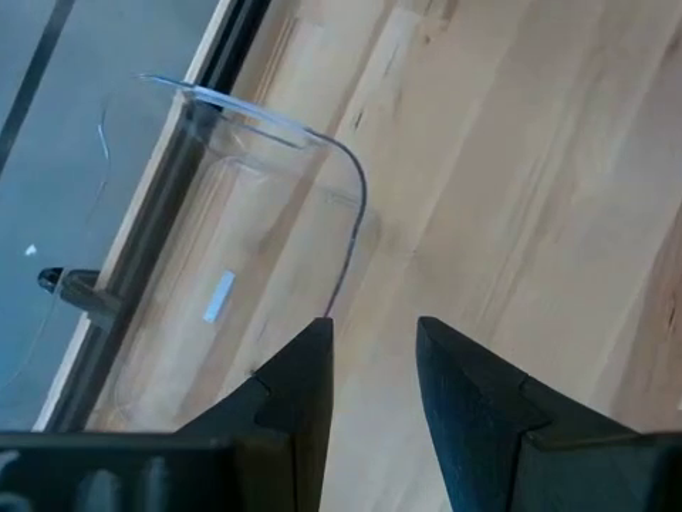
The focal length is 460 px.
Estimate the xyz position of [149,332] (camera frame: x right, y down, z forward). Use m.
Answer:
(-0.151, 0.060, 0.361)

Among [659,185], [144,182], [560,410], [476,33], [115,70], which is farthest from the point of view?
[115,70]

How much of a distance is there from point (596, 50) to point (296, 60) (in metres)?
0.208

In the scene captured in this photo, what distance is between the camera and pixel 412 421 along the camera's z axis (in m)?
0.305

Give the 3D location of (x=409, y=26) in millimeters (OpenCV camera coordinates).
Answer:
(50, -165, 332)

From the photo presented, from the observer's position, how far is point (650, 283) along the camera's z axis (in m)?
0.278

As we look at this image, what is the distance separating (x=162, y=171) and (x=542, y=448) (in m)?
0.352

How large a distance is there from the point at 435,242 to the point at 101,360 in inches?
10.66

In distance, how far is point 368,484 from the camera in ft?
1.010

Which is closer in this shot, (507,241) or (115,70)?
(507,241)

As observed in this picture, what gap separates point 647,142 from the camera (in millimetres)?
286

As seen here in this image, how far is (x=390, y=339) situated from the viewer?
314 millimetres

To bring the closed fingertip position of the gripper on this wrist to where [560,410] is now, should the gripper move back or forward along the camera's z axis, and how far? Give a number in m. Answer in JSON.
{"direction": "back", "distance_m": 0.046}

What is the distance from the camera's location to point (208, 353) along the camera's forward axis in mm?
347

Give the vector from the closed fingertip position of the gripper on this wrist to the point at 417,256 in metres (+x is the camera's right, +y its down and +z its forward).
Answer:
(0.042, -0.019, 0.205)

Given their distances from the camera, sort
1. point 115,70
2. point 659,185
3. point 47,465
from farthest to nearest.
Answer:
point 115,70, point 659,185, point 47,465

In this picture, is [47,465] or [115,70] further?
[115,70]

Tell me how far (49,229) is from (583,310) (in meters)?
1.634

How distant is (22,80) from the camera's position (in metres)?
1.564

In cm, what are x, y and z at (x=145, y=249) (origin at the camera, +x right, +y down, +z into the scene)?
(-15.2, -0.5, 35.5)

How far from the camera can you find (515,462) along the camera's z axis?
2.37 inches

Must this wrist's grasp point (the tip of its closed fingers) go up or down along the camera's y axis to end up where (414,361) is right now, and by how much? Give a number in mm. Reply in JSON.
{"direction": "down", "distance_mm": 51}

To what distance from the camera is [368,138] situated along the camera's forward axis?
331 millimetres

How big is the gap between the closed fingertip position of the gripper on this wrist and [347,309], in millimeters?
215

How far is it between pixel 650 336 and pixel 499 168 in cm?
13.7

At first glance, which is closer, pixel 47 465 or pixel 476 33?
pixel 47 465

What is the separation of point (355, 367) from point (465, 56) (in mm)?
229
